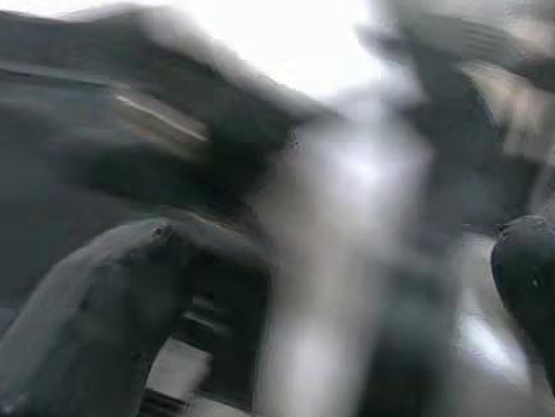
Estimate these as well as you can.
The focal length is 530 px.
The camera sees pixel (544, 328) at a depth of 3.3 inches.
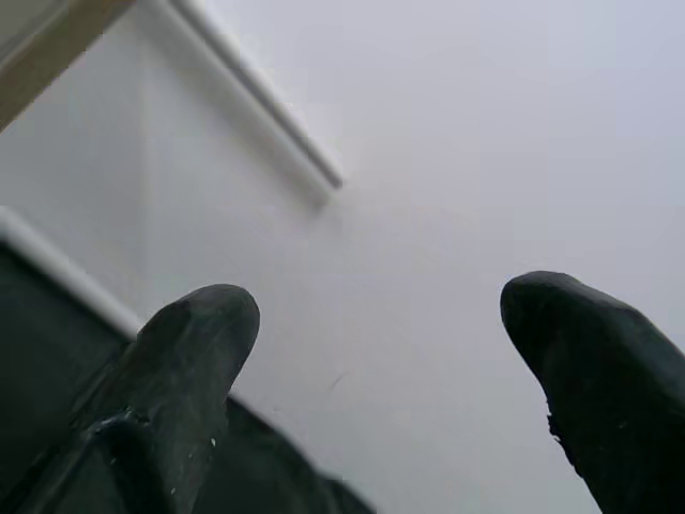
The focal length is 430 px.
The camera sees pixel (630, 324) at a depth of 2.7 inches.
